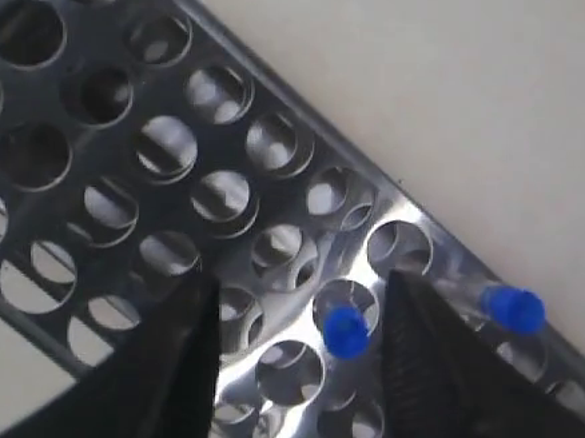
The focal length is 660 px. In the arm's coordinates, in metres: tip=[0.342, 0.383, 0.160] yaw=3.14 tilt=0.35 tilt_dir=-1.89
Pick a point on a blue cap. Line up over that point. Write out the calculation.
Blue cap: pixel (343, 327)
Where the gripper would land: (269, 237)
Offset right in the picture ≈ 0.019 m
Offset up in the picture ≈ -0.020 m
Picture right, in the arm's axes = (cos(yaw), sin(yaw)) = (cos(3.14), sin(3.14)) = (-1.000, 0.002)
Picture up, in the arm's axes = (-sin(yaw), cos(yaw)) = (-0.002, -1.000)
Move = offset right × picture right + offset up × picture up = 0.019 × (-1.000, 0.002) + (-0.020) × (-0.002, -1.000) = (-0.019, 0.020) m
Goal = tip + move = (0.342, 0.383) + (-0.019, 0.020) = (0.323, 0.403) m
Distance to move = √((-0.019)² + 0.020²) = 0.028 m
Already lined up (within 0.02 m)? 0.028 ≥ 0.02, so no
